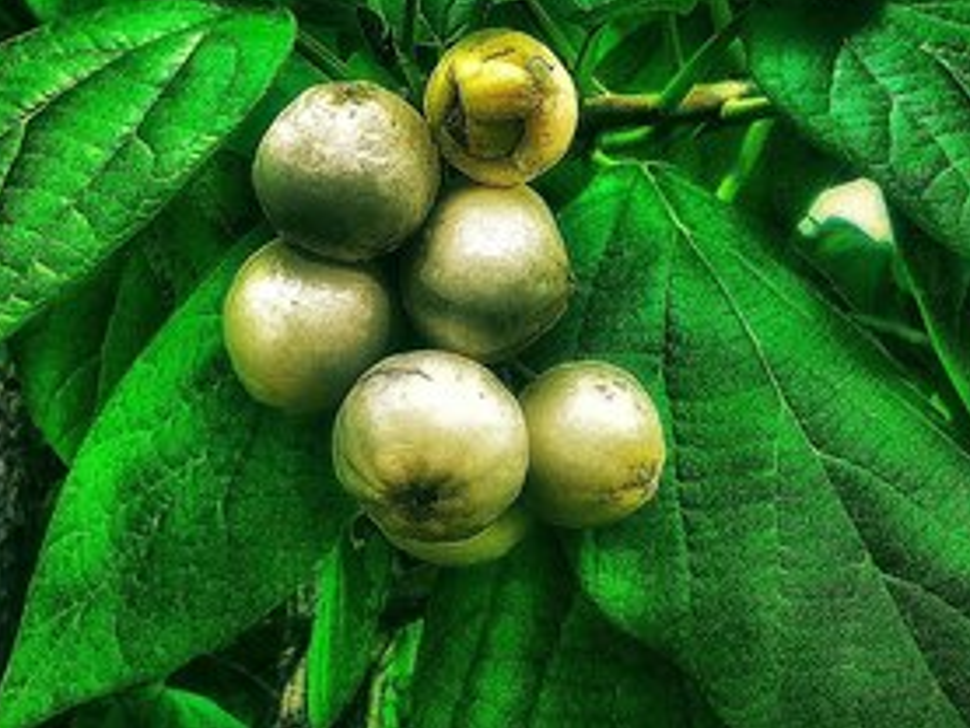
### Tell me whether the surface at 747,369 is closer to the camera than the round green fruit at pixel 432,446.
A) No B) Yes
A

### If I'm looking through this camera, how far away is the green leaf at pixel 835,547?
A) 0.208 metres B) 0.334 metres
A

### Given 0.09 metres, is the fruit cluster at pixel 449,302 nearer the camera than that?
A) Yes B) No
B

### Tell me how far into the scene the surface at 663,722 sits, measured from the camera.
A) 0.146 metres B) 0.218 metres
B

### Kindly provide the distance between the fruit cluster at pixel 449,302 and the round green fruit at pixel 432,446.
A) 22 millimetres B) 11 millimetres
A

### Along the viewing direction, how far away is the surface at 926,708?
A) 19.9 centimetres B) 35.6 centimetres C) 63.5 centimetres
A

